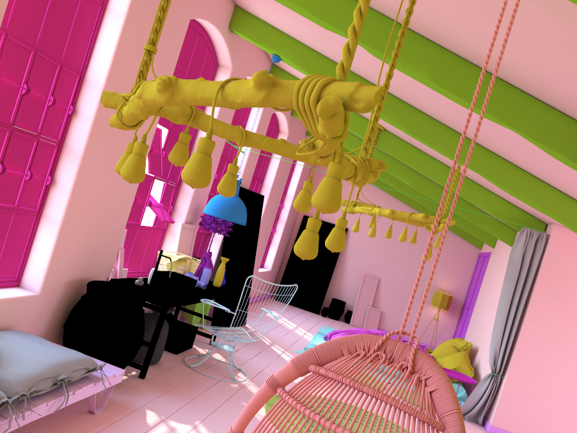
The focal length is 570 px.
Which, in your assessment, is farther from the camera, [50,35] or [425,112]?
[425,112]

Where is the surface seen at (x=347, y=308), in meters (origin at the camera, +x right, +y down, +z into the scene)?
(1.44, 2.26, 13.86)

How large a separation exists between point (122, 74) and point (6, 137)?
1180mm

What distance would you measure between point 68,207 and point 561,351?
628 cm

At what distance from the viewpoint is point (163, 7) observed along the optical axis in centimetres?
301

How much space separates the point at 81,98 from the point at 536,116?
3540 millimetres

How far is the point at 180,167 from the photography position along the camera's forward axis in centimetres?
713

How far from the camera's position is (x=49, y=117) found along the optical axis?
446 cm

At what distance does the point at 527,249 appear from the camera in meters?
7.58

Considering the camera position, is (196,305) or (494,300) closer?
(196,305)

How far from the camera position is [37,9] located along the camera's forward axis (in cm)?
402

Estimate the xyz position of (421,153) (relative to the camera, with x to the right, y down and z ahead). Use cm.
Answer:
(192, -90, 818)

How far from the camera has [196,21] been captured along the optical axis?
6322 mm

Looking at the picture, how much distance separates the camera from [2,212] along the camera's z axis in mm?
4270

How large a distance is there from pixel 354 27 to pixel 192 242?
5.90m

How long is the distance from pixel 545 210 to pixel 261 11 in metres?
3.73

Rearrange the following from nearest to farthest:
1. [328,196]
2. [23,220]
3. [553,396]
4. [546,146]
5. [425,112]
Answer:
[328,196], [546,146], [23,220], [425,112], [553,396]

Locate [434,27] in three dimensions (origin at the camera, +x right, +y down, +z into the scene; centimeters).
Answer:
(102, -133, 399)

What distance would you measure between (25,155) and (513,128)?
142 inches

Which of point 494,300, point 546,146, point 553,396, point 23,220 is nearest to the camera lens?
point 546,146

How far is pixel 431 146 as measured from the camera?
6198 mm

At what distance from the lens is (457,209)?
9.97 m

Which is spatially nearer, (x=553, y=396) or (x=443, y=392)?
(x=443, y=392)
